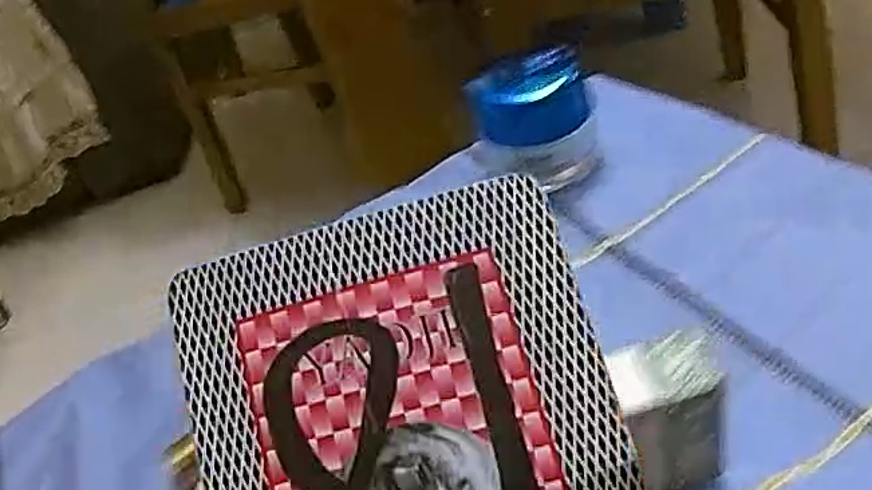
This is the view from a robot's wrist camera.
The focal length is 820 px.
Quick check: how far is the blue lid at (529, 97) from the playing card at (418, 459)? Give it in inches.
12.8
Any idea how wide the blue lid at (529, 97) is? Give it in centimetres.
5.9
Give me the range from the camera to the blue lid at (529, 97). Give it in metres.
0.394
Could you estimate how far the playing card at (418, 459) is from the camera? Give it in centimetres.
10.1
